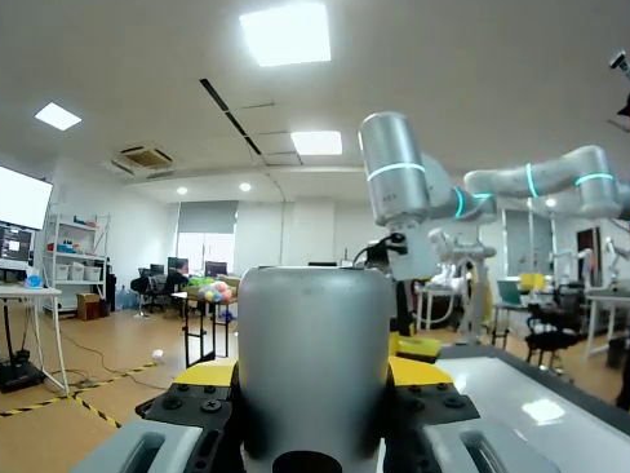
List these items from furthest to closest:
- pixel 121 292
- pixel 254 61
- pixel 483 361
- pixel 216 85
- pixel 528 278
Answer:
pixel 121 292
pixel 528 278
pixel 216 85
pixel 254 61
pixel 483 361

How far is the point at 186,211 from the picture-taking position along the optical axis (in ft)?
17.46

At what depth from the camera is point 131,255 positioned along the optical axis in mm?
4557

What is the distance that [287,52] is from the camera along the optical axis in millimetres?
1727

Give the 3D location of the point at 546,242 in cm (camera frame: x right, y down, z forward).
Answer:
(439.1, 8.1, 380.4)

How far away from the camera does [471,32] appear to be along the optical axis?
1.33 m

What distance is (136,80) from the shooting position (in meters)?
1.82

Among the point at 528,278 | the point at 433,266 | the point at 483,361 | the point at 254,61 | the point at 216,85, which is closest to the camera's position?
the point at 433,266

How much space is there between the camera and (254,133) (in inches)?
124.69

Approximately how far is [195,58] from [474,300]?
121.39 inches

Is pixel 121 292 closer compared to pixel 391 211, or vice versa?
pixel 391 211

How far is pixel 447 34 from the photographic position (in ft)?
4.64

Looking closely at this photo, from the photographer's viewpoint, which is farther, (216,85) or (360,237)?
(360,237)

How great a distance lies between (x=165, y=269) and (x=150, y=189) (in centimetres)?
170.5

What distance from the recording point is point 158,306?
486.1cm

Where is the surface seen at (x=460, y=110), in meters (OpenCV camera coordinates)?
(1.516, -1.331, 2.356)

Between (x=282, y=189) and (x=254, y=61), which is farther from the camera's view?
(x=282, y=189)

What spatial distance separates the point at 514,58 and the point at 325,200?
402.0 centimetres

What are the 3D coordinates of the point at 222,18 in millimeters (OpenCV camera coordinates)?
(-646, -1523, 1375)

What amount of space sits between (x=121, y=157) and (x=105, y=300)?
2340 mm

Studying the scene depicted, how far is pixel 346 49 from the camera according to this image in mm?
1766

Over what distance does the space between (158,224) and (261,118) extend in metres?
3.93

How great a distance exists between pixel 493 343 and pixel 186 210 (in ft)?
18.79
